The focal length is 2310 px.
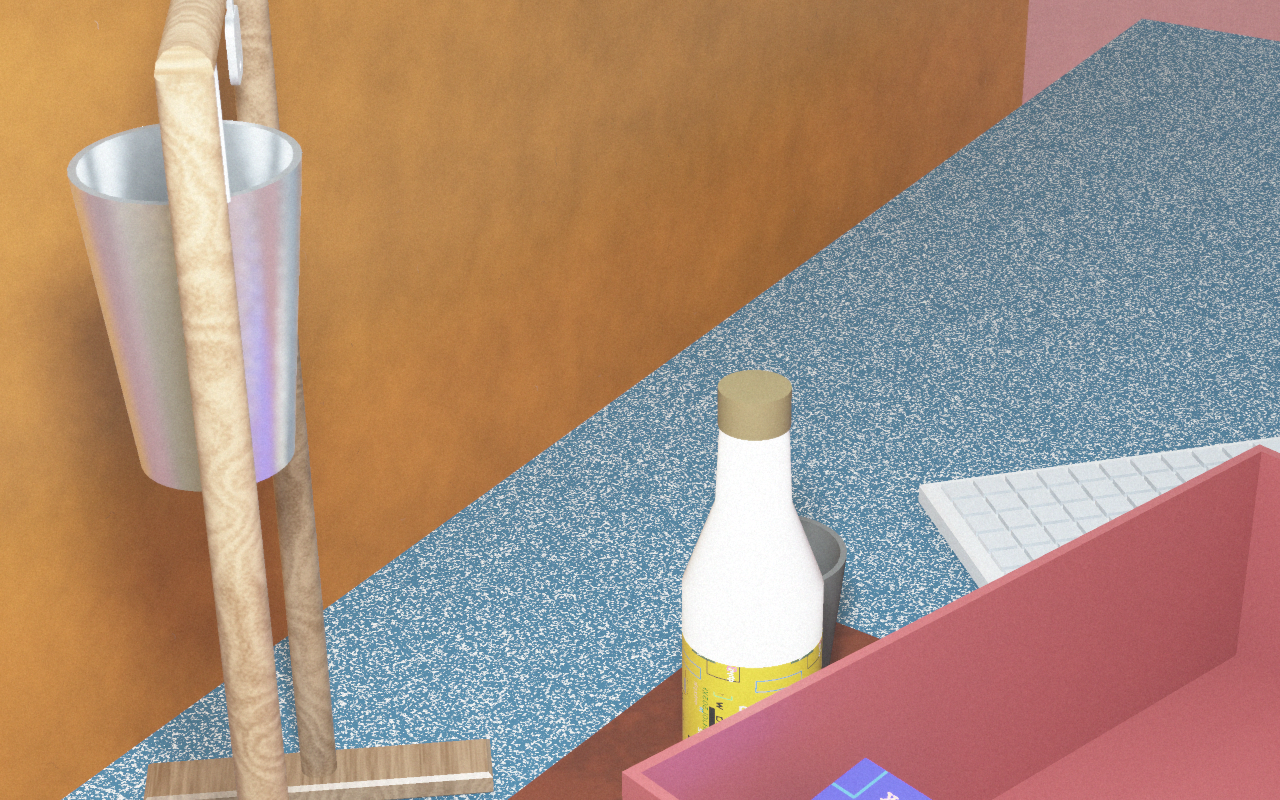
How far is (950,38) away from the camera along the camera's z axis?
6.603 feet

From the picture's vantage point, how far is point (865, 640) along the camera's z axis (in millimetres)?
1186

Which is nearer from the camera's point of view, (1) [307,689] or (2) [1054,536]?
(1) [307,689]

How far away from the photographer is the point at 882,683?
3.193 feet

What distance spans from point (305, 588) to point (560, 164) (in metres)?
0.567

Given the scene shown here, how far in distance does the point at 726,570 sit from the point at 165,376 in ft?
0.883

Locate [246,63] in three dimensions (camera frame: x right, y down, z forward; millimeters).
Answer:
(-155, -132, 909)

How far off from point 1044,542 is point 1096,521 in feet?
0.123

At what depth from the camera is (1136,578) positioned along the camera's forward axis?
1076 millimetres

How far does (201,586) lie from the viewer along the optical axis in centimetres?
131.1

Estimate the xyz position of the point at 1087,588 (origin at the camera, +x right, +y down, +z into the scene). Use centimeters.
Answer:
(20.4, 8.6, 105.2)

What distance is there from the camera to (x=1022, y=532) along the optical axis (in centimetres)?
124.7

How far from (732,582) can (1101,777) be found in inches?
9.41

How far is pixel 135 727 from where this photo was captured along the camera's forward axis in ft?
4.238

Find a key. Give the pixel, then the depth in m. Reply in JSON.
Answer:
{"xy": [233, 43], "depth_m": 0.828}

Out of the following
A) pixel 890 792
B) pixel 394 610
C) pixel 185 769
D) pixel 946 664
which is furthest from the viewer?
pixel 394 610

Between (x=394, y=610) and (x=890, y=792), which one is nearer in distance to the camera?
(x=890, y=792)

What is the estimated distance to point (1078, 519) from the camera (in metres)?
1.261
